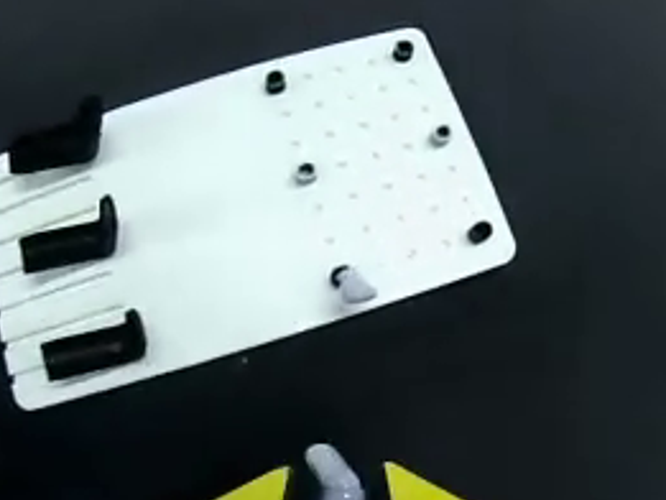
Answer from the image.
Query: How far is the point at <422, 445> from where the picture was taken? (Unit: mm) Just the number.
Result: 271
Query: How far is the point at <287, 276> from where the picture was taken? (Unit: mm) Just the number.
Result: 285
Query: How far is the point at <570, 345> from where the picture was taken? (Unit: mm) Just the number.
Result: 286
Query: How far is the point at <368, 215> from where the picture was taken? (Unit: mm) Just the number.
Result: 294
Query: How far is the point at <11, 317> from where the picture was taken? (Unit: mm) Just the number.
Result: 273
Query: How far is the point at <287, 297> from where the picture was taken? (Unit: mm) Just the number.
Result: 282
